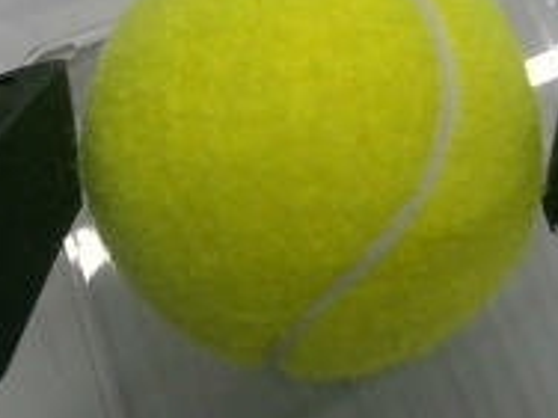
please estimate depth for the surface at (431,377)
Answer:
About 124 mm
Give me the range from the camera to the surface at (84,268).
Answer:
About 130 mm
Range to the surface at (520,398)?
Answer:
About 123 mm
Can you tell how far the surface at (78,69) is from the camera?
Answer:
About 139 mm
